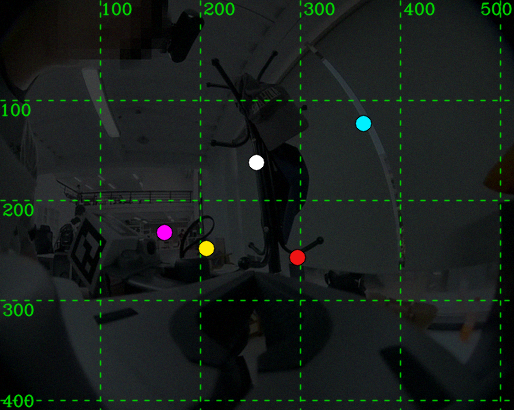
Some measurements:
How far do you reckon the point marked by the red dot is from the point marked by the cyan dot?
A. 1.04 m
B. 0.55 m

A

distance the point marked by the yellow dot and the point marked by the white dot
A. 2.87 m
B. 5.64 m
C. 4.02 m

A

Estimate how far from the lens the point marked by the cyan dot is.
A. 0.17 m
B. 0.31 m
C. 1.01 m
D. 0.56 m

D

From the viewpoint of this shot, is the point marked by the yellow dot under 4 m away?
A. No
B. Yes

B

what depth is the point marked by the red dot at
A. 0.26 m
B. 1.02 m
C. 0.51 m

B

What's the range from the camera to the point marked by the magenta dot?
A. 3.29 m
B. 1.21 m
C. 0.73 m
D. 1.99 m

A

